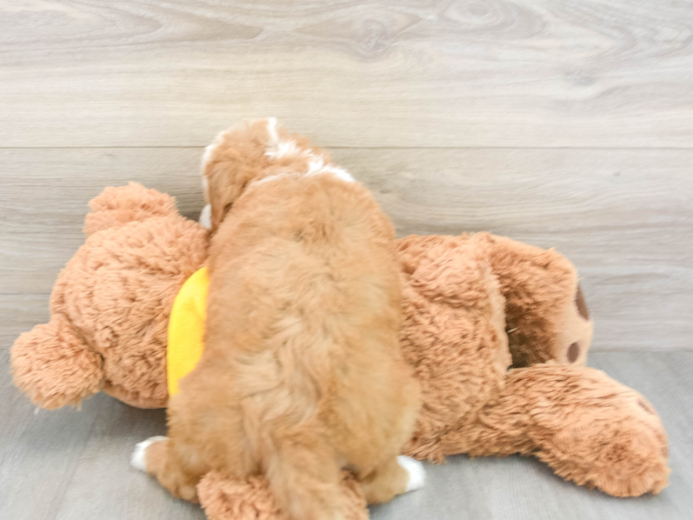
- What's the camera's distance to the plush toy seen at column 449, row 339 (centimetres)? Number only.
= 58.4
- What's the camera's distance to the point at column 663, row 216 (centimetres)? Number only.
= 68.1
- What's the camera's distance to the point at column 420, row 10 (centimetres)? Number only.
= 60.4
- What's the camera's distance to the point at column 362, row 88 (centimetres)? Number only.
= 63.0
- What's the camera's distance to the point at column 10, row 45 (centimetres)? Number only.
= 62.2
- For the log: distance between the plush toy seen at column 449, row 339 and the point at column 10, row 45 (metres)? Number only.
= 0.444
